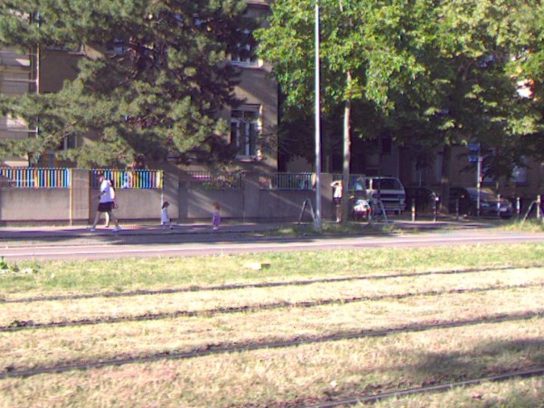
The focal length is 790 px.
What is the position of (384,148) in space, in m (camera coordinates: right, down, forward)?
(8.01, -4.01, 62.67)

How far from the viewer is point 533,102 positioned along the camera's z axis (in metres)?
43.4

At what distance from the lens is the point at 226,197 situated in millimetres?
29173

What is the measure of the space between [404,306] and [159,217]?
17981 mm

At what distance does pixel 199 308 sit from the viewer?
7.70 meters

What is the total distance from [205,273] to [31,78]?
80.9 feet

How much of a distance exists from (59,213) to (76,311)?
1872cm

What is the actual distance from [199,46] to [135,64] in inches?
195

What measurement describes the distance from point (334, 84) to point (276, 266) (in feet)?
49.1

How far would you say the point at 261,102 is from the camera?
40.2 metres

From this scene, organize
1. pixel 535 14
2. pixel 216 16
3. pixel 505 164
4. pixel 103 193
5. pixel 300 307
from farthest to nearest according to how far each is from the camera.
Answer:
pixel 505 164
pixel 535 14
pixel 216 16
pixel 103 193
pixel 300 307

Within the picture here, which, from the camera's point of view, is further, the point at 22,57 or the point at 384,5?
the point at 22,57

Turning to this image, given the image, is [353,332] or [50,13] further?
[50,13]

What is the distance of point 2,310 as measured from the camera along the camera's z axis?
716 cm

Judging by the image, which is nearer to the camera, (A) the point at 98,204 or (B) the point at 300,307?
(B) the point at 300,307

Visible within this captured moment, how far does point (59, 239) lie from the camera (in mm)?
19486

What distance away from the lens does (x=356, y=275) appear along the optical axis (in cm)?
1096

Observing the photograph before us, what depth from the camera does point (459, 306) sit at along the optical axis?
8519 mm

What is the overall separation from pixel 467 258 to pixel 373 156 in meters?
49.7

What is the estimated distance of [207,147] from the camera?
95.6 ft

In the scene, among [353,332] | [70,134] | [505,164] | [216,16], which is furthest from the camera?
[505,164]

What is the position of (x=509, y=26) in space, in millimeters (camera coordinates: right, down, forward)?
(9251, -6924, 34420)

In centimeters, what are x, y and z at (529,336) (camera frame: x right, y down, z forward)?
(201, 102, 705)
